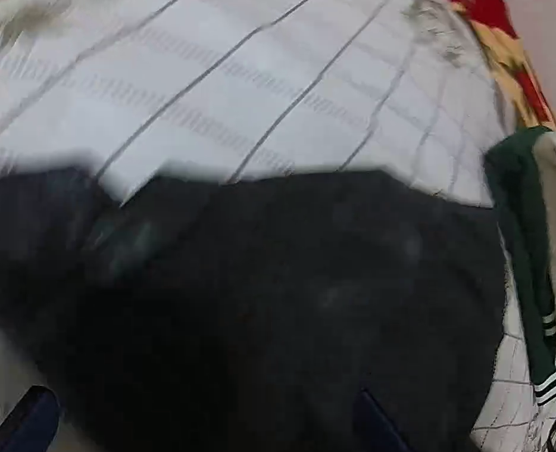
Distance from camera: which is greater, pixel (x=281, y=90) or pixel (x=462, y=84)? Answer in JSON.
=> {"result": "pixel (x=462, y=84)"}
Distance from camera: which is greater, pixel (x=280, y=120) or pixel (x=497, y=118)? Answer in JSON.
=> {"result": "pixel (x=497, y=118)"}
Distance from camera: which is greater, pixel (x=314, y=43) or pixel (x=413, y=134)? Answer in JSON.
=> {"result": "pixel (x=413, y=134)"}
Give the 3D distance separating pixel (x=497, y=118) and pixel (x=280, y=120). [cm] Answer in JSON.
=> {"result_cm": 44.9}
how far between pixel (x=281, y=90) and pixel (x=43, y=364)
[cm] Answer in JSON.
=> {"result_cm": 22.1}
